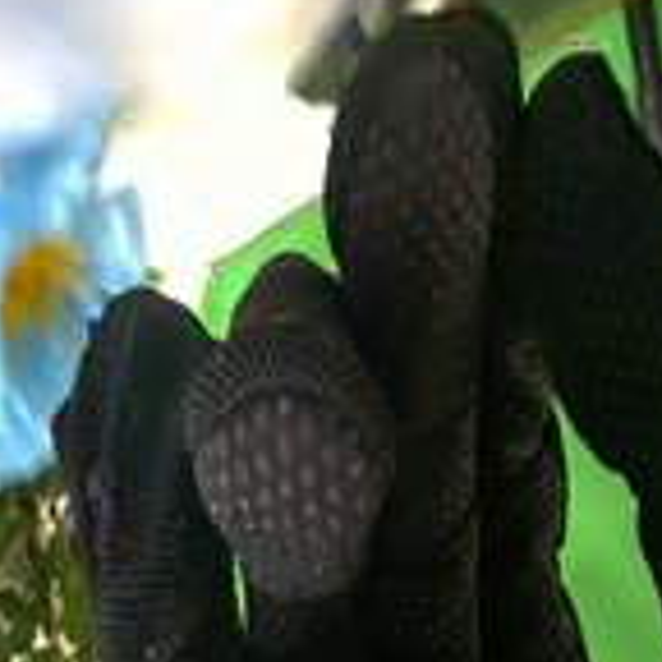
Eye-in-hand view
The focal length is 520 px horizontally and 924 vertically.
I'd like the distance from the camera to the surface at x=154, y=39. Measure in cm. 9.9
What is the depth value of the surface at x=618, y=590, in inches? 50.2
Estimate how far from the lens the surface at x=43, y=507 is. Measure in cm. 280.7
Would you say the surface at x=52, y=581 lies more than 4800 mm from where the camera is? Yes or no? no
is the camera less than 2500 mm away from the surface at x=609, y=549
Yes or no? yes
